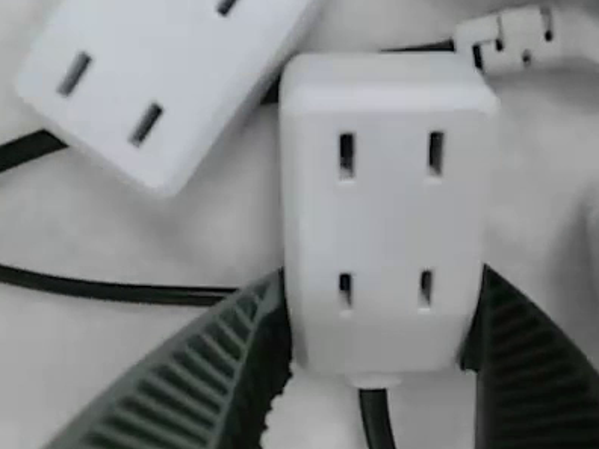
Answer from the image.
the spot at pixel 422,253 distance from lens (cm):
10.3
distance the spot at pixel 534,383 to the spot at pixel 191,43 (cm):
6.7
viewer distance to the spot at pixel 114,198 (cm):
11.7
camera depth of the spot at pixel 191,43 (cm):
9.9
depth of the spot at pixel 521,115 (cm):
10.9
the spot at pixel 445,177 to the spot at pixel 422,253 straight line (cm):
1.3
